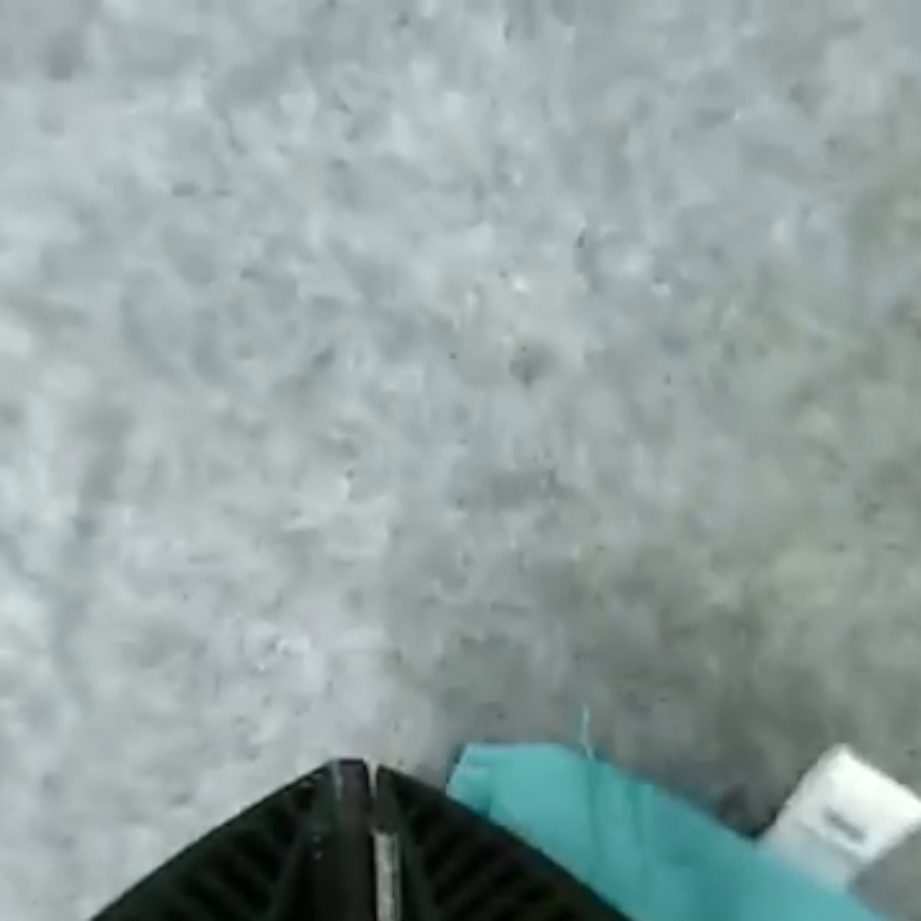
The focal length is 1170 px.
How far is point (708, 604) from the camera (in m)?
0.133
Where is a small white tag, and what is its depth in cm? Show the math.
Pixel: (844, 806)
Endpoints: (808, 873), (884, 772)
Size in pixels = sqrt((884 - 808)**2 + (873 - 772)**2) = 126 px
Actual size ~ 1.5 cm
Distance from the camera = focal length * actual size / size in pixels = 1170 * 1.5 / 126 = 13.9 cm
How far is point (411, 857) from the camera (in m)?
0.113
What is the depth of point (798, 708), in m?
0.138
